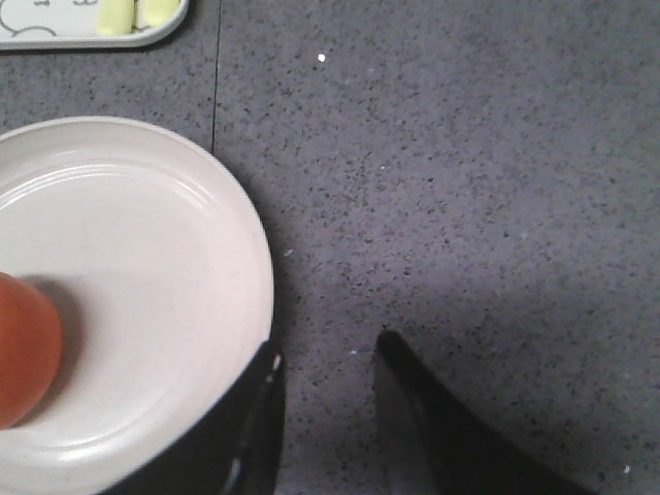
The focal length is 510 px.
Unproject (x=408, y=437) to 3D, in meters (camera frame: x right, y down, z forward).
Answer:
(0.013, 0.032, 0.081)

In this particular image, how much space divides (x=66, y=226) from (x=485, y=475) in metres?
0.266

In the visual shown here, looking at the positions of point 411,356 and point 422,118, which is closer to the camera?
point 411,356

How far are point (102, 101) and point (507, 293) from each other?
0.254m

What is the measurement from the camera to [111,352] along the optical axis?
0.814 feet

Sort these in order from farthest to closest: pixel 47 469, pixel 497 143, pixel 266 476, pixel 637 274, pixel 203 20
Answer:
pixel 203 20 → pixel 497 143 → pixel 637 274 → pixel 47 469 → pixel 266 476

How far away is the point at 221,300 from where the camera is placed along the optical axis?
254mm

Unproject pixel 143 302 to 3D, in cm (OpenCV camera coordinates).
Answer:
(-9.2, 3.4, 25.7)

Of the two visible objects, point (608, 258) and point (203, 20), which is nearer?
point (608, 258)

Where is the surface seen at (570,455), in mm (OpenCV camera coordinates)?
(107, 96, 225)

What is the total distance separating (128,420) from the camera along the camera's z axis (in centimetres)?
23.6

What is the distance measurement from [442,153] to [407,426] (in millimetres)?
223

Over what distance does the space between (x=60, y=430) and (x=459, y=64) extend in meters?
0.289

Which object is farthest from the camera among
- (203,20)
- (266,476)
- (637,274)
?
(203,20)

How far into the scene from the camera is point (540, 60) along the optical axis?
308 mm

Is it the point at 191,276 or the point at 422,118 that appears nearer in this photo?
the point at 191,276

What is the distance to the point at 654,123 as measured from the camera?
289mm

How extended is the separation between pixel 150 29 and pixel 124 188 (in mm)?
103

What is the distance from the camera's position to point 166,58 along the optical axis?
317 mm

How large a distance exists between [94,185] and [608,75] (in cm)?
30.1

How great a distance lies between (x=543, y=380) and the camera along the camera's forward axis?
0.237m

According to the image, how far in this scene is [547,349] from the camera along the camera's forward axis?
24.2cm

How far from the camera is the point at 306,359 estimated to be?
0.800 feet
